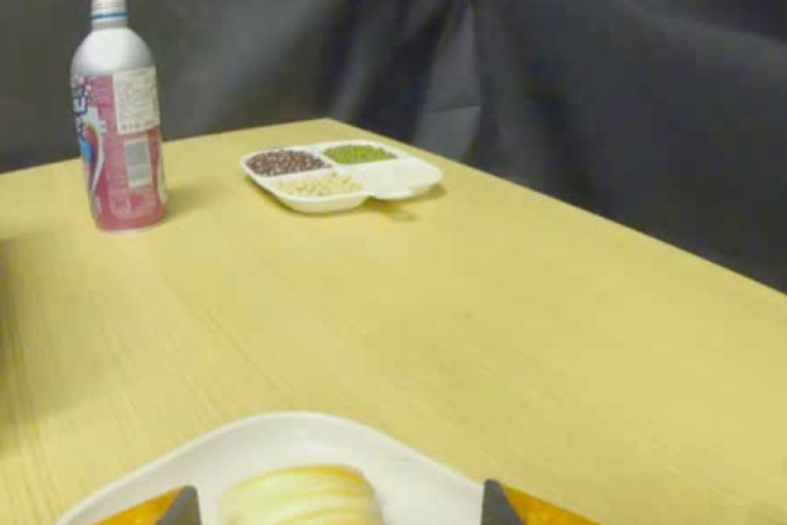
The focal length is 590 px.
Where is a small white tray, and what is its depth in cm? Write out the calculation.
Location: (397, 178)
Opposite edges: (259, 184), (431, 165)
Span in the image = √((431 - 259)² + (184 - 165)²) = 173 px
Physical span ≈ 16.0 cm
Distance from the camera = focal length · physical span / span in the image = 590 · 16.0 / 173 = 54.6 cm
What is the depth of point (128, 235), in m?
0.43
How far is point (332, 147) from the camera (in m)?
0.59
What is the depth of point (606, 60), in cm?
71.6
